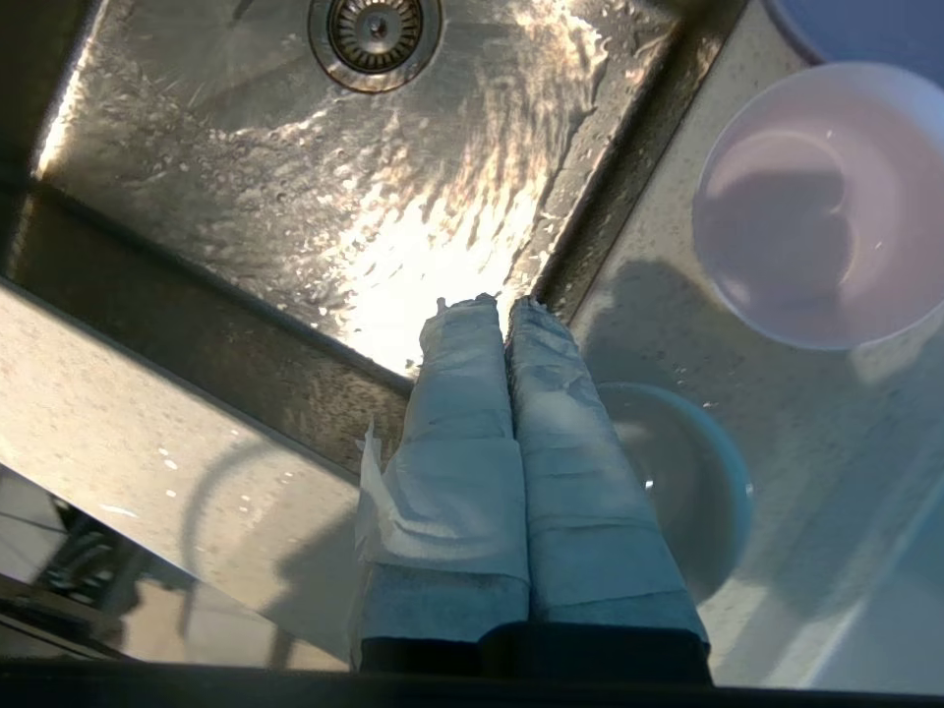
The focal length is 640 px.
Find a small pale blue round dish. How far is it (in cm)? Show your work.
Pixel: (690, 492)
Edge pixels: (651, 385), (736, 566)
Size in the image = sqrt((736 - 651)^2 + (566 - 385)^2) = 200 px
Physical size: about 9.3 cm
Depth = focal length * physical size / size in the image = 640 * 9.3 / 200 = 29.8 cm
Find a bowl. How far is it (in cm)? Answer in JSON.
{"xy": [840, 201], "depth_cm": 30.3}
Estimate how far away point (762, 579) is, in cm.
33.5
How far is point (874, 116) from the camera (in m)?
0.29
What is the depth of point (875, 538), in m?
0.31
